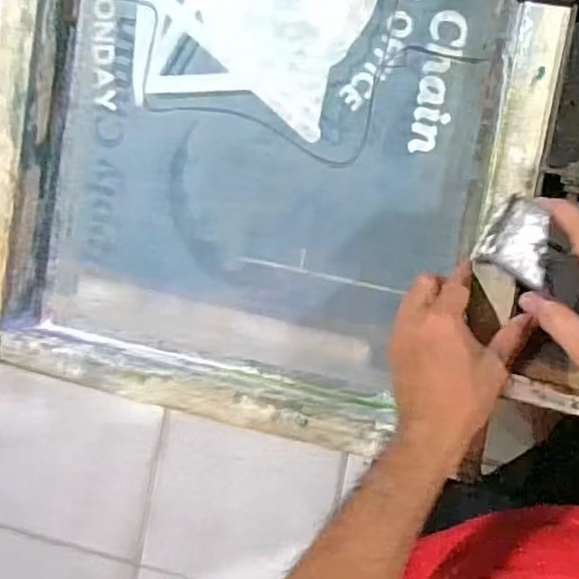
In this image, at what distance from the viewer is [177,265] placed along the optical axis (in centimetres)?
62.1

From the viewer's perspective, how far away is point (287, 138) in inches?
22.41

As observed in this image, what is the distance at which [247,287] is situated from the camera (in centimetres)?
60.2

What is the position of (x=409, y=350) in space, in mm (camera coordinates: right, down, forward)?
(87, 43, 465)

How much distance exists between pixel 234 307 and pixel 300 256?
78 mm

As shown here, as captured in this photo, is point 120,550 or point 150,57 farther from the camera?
point 120,550

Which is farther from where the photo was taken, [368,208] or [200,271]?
[200,271]

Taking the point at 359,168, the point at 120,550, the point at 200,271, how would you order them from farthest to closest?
the point at 120,550, the point at 200,271, the point at 359,168

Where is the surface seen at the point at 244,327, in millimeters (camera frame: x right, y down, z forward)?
(-36, 32, 609)

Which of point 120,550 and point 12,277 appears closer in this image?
point 12,277

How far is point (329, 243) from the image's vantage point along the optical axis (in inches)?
22.55

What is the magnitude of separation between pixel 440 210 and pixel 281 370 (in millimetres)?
200

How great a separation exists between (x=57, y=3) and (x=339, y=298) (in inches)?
14.12

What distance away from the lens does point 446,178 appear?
0.532 metres

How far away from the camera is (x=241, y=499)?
1.552 metres

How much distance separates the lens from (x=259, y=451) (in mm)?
1529

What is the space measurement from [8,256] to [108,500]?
126.9 cm

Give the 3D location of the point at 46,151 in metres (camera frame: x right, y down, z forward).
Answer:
(-0.213, -0.127, 0.633)

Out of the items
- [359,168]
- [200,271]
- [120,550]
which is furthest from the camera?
[120,550]

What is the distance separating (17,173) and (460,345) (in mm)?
417

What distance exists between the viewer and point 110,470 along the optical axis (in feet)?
5.693

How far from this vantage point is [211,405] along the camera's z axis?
596mm

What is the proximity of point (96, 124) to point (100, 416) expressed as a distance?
3.841ft
